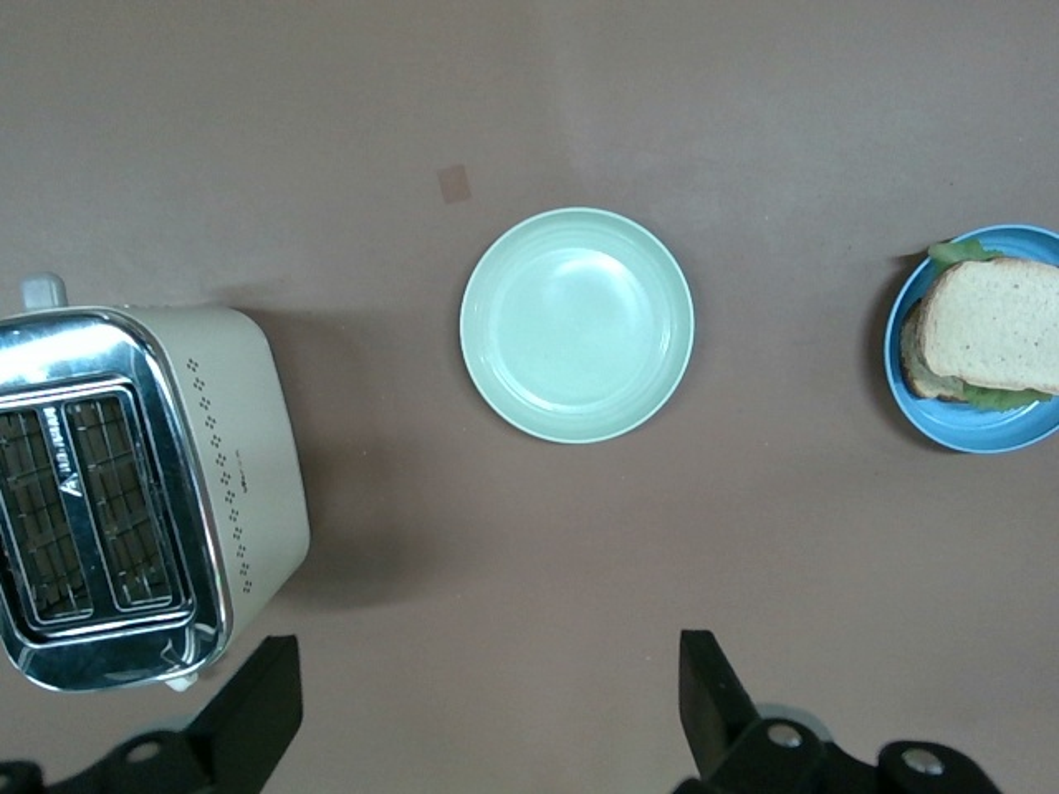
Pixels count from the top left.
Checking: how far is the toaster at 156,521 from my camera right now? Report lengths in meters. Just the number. 0.405
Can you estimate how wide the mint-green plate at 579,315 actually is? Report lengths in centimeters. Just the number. 20.0
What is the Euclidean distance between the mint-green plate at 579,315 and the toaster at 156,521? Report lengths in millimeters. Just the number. 354
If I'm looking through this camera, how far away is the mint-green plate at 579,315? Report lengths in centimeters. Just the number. 56.0
